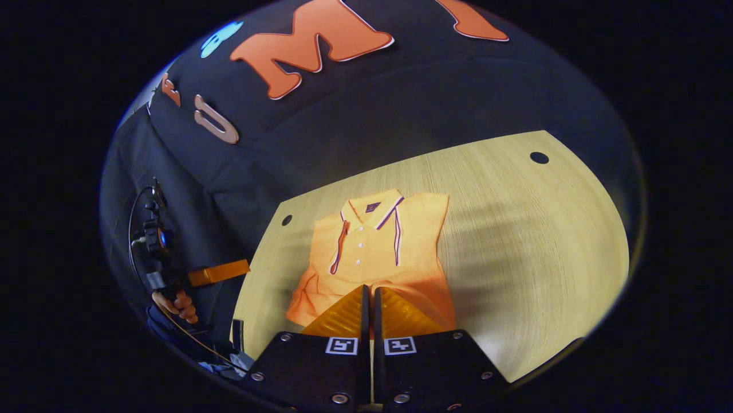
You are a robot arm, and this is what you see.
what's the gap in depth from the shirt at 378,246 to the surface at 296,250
12 cm.
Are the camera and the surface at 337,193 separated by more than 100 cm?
No.
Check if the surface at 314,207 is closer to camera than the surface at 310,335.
No.
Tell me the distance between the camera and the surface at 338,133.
46 cm.
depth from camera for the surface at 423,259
29 cm.
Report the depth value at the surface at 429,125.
40 cm.
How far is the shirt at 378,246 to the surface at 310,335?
29 cm.
